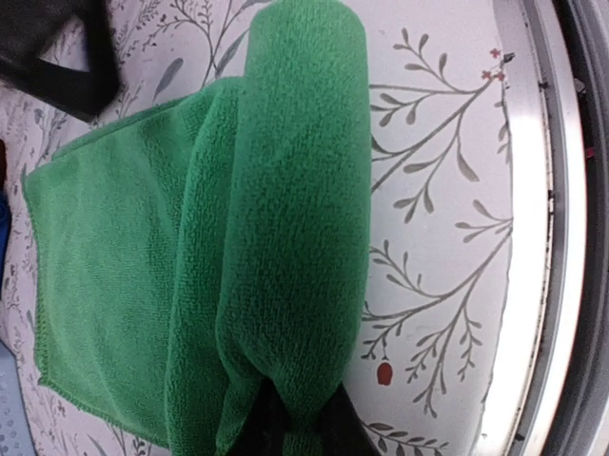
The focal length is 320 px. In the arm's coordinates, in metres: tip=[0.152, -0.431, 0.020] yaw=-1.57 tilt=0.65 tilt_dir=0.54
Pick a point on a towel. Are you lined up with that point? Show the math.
Towel: at (202, 225)
Where the gripper would land if it went straight down: (302, 387)
Error right in the image ≈ -0.028 m
Error up in the image ≈ 0.051 m
Image right, in the arm's axes = (cos(yaw), sin(yaw)) = (cos(-1.57), sin(-1.57)) = (0.001, -1.000)
Image up, in the arm's axes = (-sin(yaw), cos(yaw)) = (1.000, 0.001)
Move = error right × image right + error up × image up = -0.028 × (0.001, -1.000) + 0.051 × (1.000, 0.001) = (0.051, 0.028) m
Goal = tip + move = (0.152, -0.431) + (0.051, 0.028) = (0.203, -0.403) m
Length of the move = √(0.051² + 0.028²) = 0.058 m
Lined up (within 0.02 m)? 0.058 ≥ 0.02, so no
